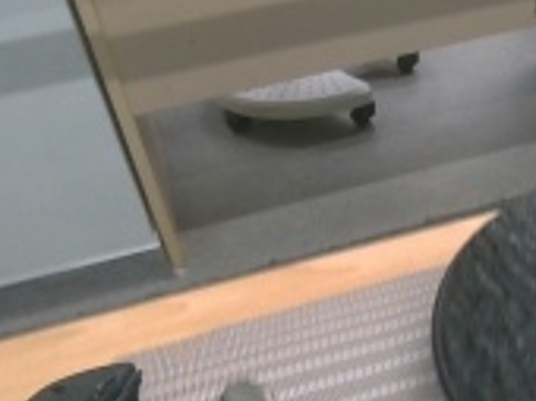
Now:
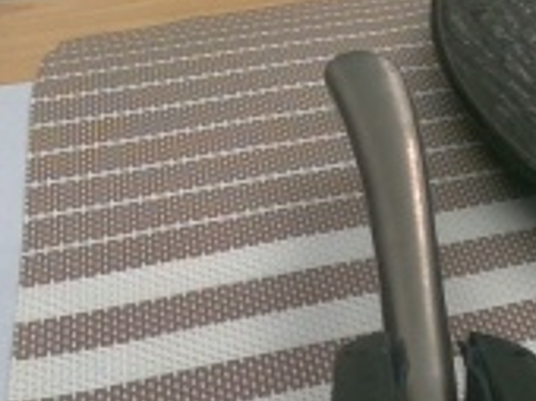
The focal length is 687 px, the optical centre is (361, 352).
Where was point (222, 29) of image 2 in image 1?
[247, 355]
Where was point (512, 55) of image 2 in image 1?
[497, 377]
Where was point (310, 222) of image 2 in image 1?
out of view
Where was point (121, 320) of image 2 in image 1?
out of view
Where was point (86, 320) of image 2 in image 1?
out of view
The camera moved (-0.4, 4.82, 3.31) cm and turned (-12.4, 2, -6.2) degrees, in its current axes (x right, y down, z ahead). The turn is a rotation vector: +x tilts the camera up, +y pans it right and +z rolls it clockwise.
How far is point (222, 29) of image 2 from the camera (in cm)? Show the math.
Same point in image 1: (247, 355)
Lens distortion: small
With the camera's turn undone = (247, 355) rotated by (12.4, -2, 6.2) degrees = (228, 190)
Shift in y = 190 − 29 = 161 px
Pixels from centre = 190 − 352 = -162 px
Depth = (focal length × move down − pixels from centre × move ahead) / shift = (687 × 4.82 − (-162) × 3.31) / 161 = (3311.34 − (-536.22)) / 161 = 3847.56 / 161 = 23.9 cm
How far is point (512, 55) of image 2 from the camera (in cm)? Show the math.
Same point in image 1: (497, 377)
Lens distortion: small
With the camera's turn undone = (497, 377) rotated by (12.4, -2, 6.2) degrees = (478, 241)
Shift in y = 241 − 55 = 186 px
Pixels from centre = 241 − 352 = -111 px
Depth = (focal length × move down − pixels from centre × move ahead) / shift = (687 × 4.82 − (-111) × 3.31) / 186 = (3311.34 − (-367.41)) / 186 = 3678.75 / 186 = 19.8 cm
